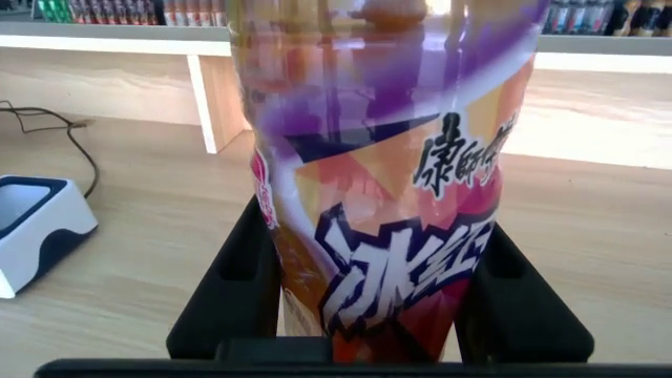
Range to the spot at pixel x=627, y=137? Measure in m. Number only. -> 0.412
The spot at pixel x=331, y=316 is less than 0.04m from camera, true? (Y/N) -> N
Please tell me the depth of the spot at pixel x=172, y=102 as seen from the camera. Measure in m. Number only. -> 0.526
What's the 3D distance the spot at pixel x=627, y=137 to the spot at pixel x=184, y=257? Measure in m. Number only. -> 0.513
